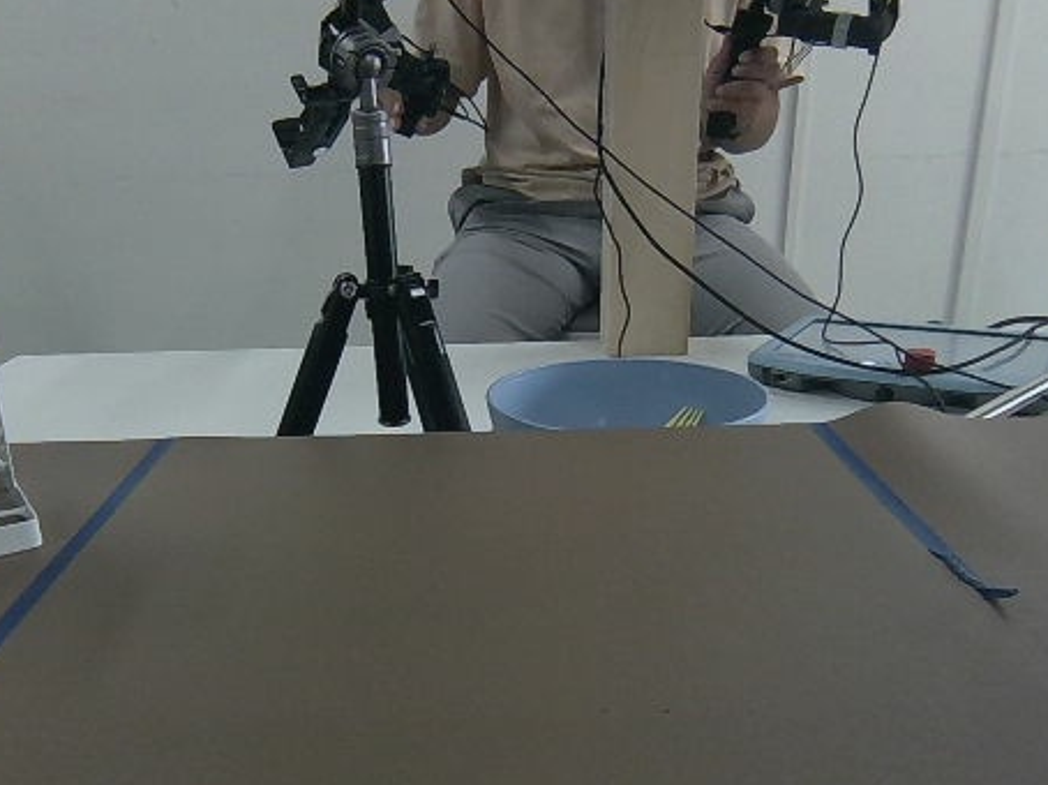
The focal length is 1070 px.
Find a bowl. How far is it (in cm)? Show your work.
Position in the image: (615, 393)
Opposite edges: (488, 393), (767, 393)
Apparent size = 767 - 488 = 279 px
Physical size: about 19.7 cm
Depth = focal length * physical size / apparent size = 1070 * 19.7 / 279 = 75.6 cm
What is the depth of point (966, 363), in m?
1.03
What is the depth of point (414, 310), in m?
0.69
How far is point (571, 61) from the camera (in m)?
1.50
